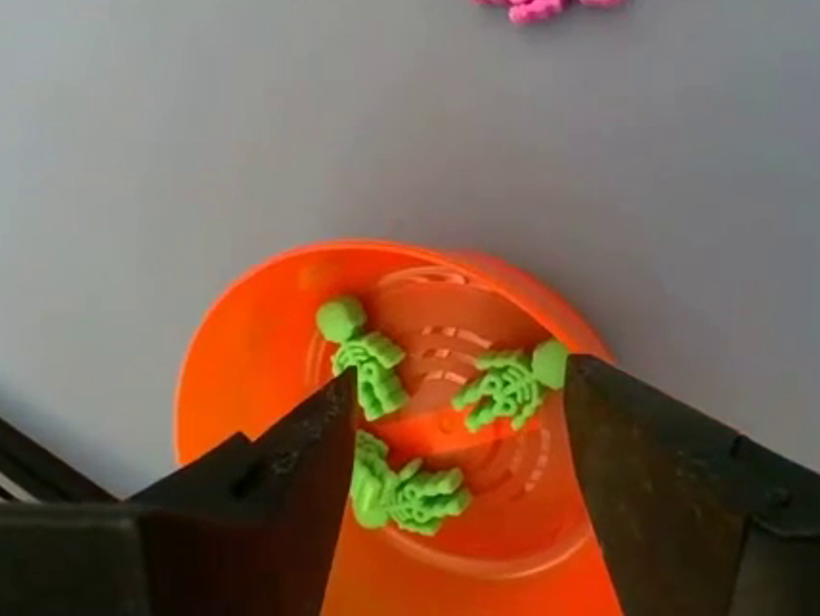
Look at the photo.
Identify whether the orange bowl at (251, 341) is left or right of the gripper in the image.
Left

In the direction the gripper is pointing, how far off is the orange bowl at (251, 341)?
51 millimeters

